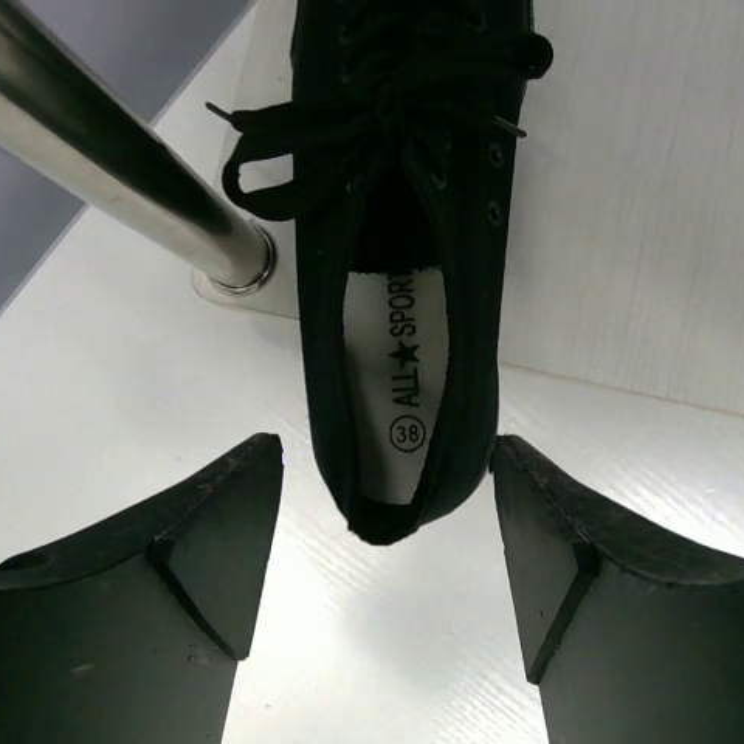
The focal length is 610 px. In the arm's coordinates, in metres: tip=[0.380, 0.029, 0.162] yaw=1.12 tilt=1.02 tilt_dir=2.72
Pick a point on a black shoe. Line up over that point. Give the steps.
Black shoe: pixel (399, 130)
Where the gripper would land: (396, 449)
Error right in the picture ≈ 0.003 m
Error up in the picture ≈ 0.087 m
Picture right, in the arm's axes = (cos(yaw), sin(yaw)) = (cos(1.12), sin(1.12)) = (0.436, 0.900)
Picture up, in the arm's axes = (-sin(yaw), cos(yaw)) = (-0.900, 0.436)
Move = error right × picture right + error up × picture up = 0.003 × (0.436, 0.900) + 0.087 × (-0.900, 0.436) = (-0.077, 0.041) m
Target = tip + move = (0.380, 0.029) + (-0.077, 0.041) = (0.303, 0.070) m
Distance to move = √((-0.077)² + 0.041²) = 0.087 m
Already lined up (within 0.02 m)? 0.087 ≥ 0.02, so no
